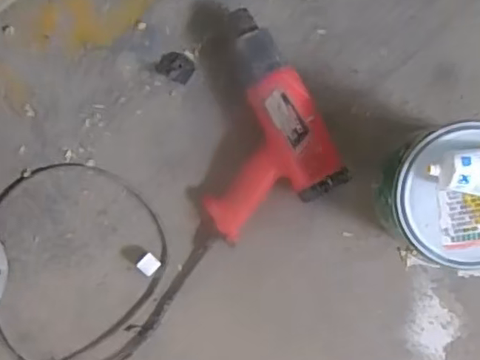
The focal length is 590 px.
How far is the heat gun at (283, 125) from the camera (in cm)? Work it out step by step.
Edges: (234, 11), (323, 192)
Real span ≈ 25.7 cm
Span in pixels = √((323 - 234)² + (192 - 11)²) = 202 px
Distance from the camera = focal length × real span / span in pixels = 590 × 25.7 / 202 = 75.1 cm
